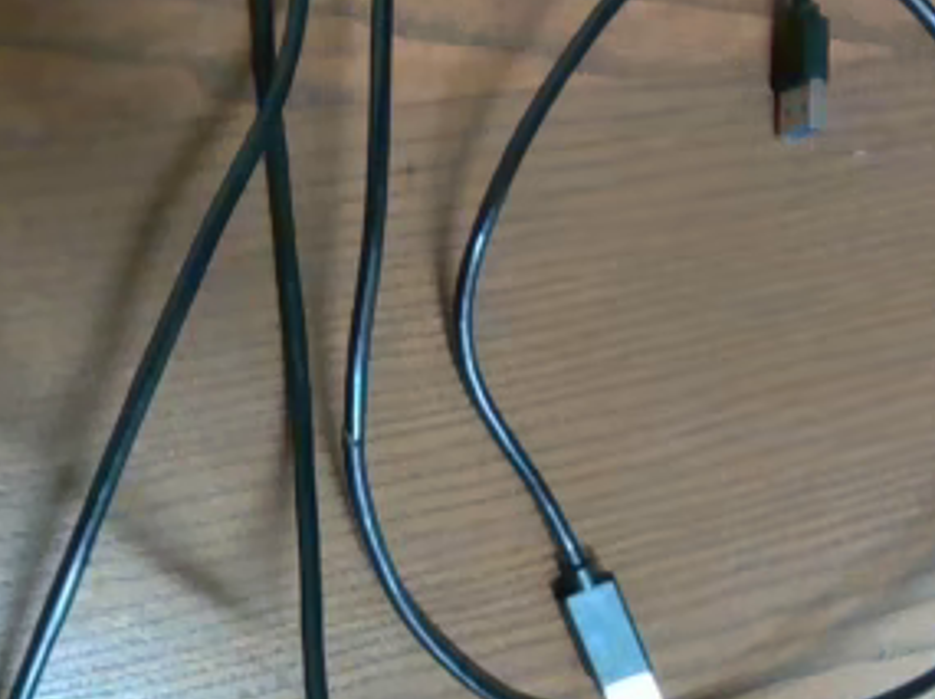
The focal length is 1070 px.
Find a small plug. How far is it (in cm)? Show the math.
Position in the image: (802, 37)
Edge pixels: (800, 4), (800, 139)
Size in the image = 139 - 4 = 135 px
Actual size ~ 3.6 cm
Depth = focal length * actual size / size in the image = 1070 * 3.6 / 135 = 28.5 cm
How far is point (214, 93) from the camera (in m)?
0.233
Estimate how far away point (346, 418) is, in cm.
24.4
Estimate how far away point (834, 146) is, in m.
0.300
